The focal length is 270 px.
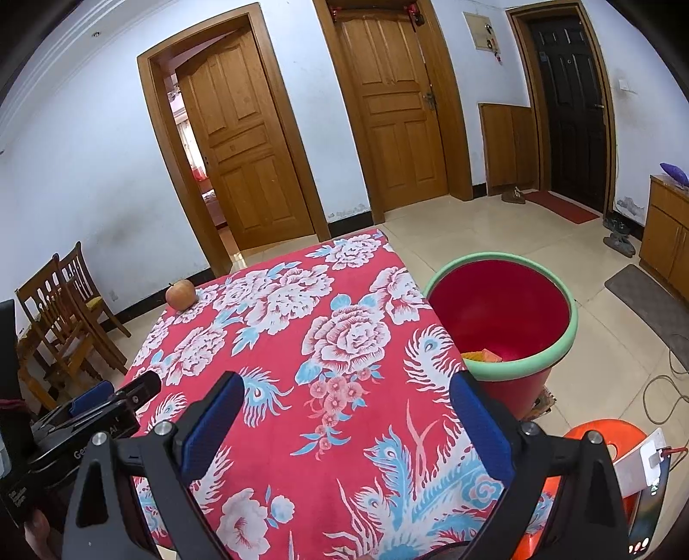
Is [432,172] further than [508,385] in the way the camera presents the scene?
Yes

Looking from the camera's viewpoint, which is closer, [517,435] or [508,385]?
[517,435]

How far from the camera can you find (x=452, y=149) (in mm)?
1921

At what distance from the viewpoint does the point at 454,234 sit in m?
1.61

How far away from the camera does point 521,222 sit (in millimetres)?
1566

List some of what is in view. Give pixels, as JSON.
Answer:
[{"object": "wooden cabinet", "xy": [667, 232]}]

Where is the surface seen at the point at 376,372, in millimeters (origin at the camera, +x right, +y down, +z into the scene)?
(32, 77, 270)

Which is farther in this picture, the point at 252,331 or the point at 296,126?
the point at 296,126

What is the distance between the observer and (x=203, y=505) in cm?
17.1

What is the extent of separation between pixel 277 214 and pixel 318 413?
2100 mm

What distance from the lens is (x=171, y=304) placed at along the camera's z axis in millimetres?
483

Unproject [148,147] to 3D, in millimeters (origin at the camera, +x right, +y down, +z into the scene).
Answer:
(-1407, -1085, 1260)

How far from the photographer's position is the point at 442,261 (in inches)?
55.34

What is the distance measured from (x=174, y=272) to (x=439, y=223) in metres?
2.12

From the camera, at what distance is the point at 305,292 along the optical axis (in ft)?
1.42

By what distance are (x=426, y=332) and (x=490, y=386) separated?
0.356 feet

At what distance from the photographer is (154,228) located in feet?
5.25

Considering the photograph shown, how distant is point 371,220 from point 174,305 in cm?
175.6
